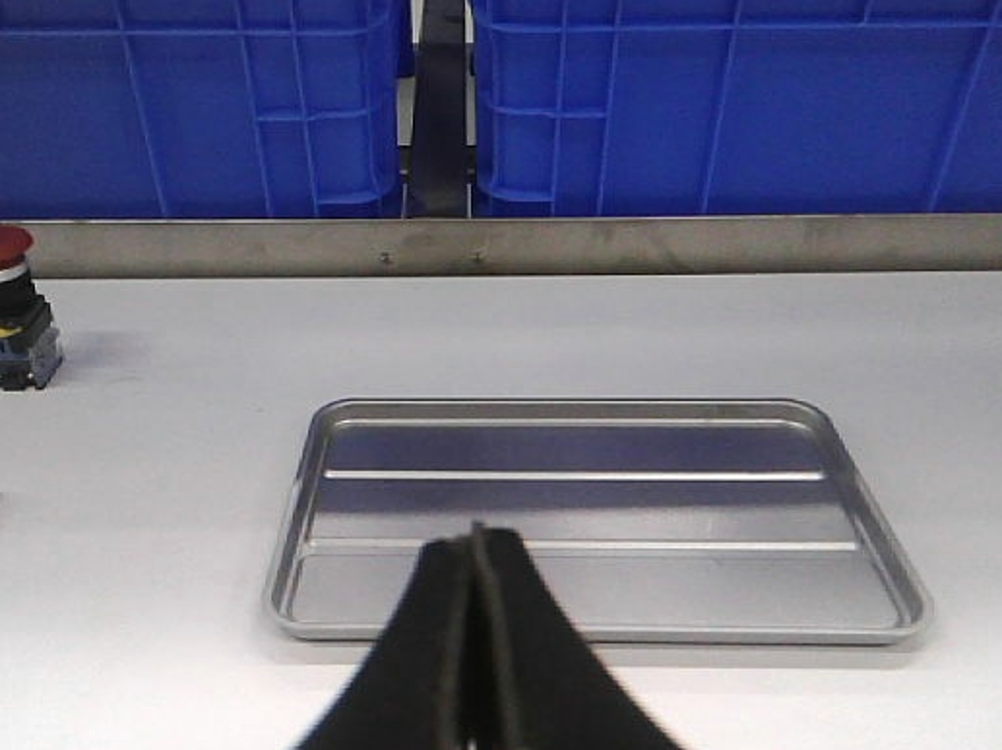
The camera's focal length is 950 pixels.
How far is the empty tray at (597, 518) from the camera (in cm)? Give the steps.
Real span ≈ 24.1 cm
Edge pixels: (283, 523), (888, 523)
Span in pixels = 888 − 283 = 605 px
Distance = focal length × real span / span in pixels = 950 × 24.1 / 605 = 37.8 cm
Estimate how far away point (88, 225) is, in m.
0.591
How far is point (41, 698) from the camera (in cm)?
32.1
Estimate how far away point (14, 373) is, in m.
0.482
